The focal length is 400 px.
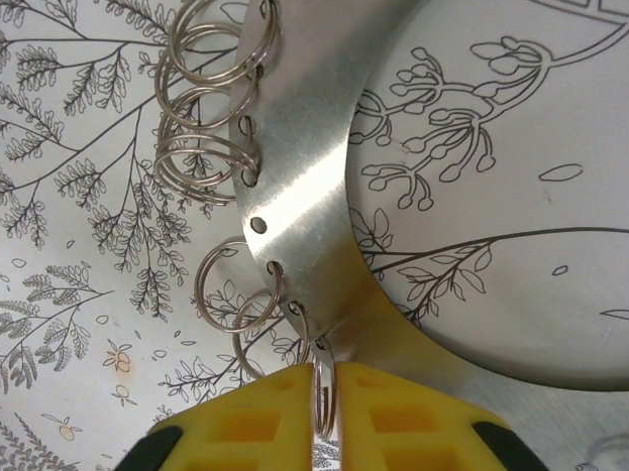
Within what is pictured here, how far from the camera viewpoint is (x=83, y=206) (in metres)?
0.117

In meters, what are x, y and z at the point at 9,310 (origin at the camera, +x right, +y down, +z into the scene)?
(-0.116, 0.028, 0.150)

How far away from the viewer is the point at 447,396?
0.237 feet

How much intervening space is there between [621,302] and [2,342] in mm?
208

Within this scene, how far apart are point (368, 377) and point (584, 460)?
56mm

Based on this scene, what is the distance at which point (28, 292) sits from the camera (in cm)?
14.2

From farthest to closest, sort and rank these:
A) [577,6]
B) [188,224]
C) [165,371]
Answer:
[165,371]
[188,224]
[577,6]

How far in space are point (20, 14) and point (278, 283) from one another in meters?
0.095

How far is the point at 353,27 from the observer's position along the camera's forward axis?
0.242 feet

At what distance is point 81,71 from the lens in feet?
0.328

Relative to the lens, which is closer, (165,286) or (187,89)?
(187,89)

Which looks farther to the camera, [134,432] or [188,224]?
[134,432]

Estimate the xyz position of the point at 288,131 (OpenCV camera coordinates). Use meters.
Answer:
(-0.006, -0.022, 0.084)

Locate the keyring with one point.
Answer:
(252,149)

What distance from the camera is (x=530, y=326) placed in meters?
0.083

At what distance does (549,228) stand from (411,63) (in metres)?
0.041

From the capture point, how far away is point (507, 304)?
8.3 centimetres

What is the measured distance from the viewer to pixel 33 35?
10.1 centimetres
